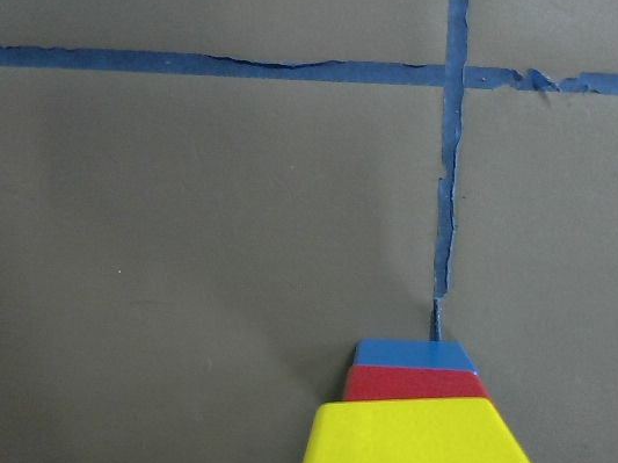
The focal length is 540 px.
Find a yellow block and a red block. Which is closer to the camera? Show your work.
Yellow block: at (390, 460), depth ≈ 13.1 cm
Red block: at (369, 383), depth ≈ 19.3 cm
Depths: 13.1 < 19.3
Closer to the camera: yellow block
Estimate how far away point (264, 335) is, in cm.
26.0
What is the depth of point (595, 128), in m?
0.253
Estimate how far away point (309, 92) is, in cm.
25.3
